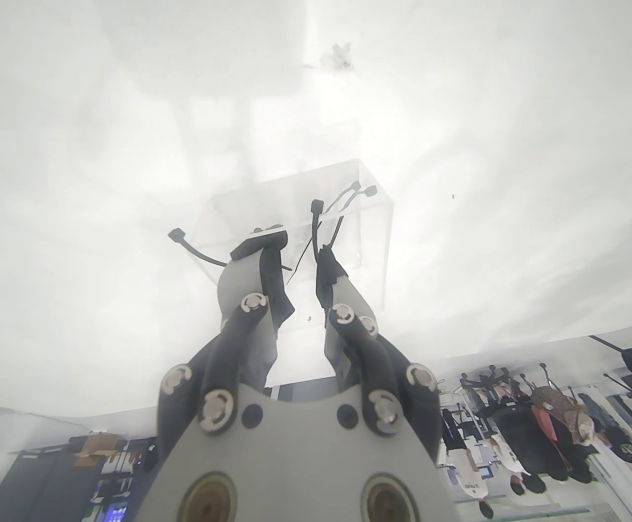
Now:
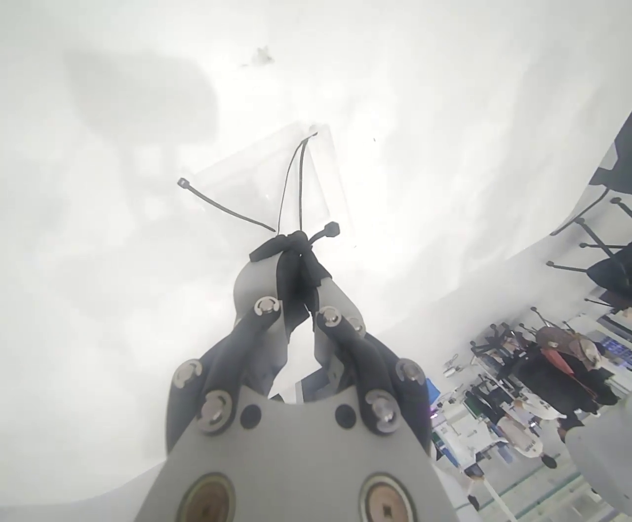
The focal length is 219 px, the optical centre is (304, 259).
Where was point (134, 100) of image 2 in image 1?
[144, 86]
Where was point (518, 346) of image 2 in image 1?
[509, 393]
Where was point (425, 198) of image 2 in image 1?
[484, 269]
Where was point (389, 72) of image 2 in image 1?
[514, 118]
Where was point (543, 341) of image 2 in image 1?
[539, 399]
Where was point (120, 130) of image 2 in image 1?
[123, 120]
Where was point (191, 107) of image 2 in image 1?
[220, 110]
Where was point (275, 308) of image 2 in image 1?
moved
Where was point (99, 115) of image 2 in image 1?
[96, 97]
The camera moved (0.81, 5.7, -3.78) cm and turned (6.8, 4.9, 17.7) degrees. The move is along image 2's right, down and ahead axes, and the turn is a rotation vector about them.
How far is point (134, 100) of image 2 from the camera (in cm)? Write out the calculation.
Same point in image 1: (144, 86)
Lens distortion: small
Without the rotation = (144, 86) rotated by (-6.8, -4.9, -17.7) degrees = (84, 171)
Parallax in y = 171 - 100 = 71 px
Pixels from centre = 171 - 259 = -88 px
Depth = (focal length * move down - pixels from centre * move ahead) / parallax = (219 * 5.7 - (-88) * (-3.78)) / 71 = (1248.3 - 332.64) / 71 = 915.66 / 71 = 12.9 cm
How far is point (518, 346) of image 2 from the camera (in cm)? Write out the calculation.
Same point in image 1: (509, 393)
Lens distortion: small
Without the rotation = (509, 393) rotated by (-6.8, -4.9, -17.7) degrees = (521, 351)
Parallax in y = 351 - 346 = 5 px, too small to triangulate
Depth by eye ~ 293.6 cm
